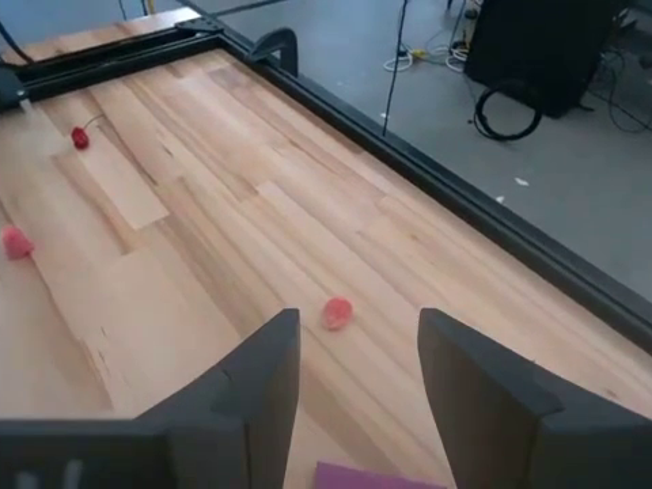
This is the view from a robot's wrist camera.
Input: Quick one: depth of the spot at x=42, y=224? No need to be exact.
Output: ~46 cm
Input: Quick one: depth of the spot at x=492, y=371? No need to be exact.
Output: ~7 cm
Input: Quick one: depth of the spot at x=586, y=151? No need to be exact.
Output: ~205 cm
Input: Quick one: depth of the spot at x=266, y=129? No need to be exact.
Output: ~59 cm
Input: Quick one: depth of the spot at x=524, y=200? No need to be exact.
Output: ~179 cm
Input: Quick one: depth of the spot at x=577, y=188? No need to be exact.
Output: ~187 cm
